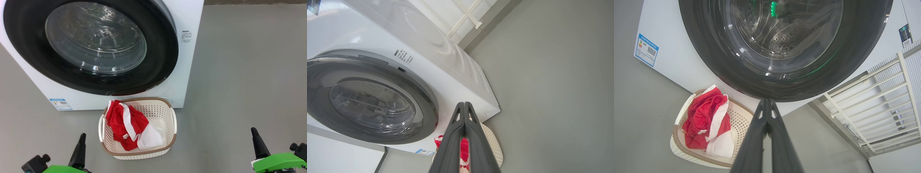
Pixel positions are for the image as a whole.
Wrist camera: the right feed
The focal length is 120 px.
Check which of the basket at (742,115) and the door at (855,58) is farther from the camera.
The basket
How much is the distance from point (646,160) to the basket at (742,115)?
12.6 in
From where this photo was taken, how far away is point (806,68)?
13.9 in
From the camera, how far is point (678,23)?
12.6 in
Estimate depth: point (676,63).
16.1 in
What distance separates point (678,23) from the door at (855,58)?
19.2 in
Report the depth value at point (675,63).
16.2 in
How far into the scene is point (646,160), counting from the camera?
12.6 in
